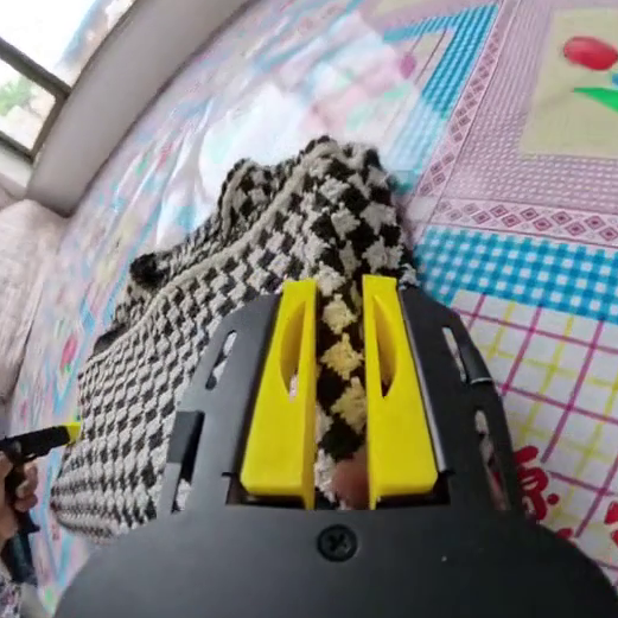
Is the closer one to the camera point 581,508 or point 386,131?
point 581,508

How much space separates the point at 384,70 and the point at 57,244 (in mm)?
1868

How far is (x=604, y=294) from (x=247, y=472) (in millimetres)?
143

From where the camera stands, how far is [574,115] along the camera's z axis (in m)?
0.13

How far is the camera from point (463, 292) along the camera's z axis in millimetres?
147

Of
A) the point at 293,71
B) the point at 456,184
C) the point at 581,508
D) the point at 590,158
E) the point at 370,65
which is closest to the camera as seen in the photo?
the point at 581,508

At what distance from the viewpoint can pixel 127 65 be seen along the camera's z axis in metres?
1.11

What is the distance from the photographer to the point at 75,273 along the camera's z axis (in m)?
0.84

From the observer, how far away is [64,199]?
1542mm

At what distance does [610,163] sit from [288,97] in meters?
0.35

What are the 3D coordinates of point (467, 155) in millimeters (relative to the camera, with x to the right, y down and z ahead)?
(92, -90, 170)

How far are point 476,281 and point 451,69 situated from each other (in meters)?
0.18

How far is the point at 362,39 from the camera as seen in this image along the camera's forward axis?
0.31 m

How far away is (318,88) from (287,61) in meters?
0.16

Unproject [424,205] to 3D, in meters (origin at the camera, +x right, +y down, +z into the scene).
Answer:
(0.065, -0.059, 0.179)

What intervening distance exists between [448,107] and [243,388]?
0.721ft

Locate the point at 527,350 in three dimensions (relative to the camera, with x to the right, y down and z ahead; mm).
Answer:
(89, 18, 119)

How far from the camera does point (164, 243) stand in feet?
1.39

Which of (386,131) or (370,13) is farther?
(370,13)

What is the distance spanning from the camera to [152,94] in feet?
4.09

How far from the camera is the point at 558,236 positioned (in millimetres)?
123

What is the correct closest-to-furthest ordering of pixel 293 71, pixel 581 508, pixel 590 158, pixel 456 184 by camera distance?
pixel 581 508, pixel 590 158, pixel 456 184, pixel 293 71

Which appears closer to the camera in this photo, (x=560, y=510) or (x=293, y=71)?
(x=560, y=510)
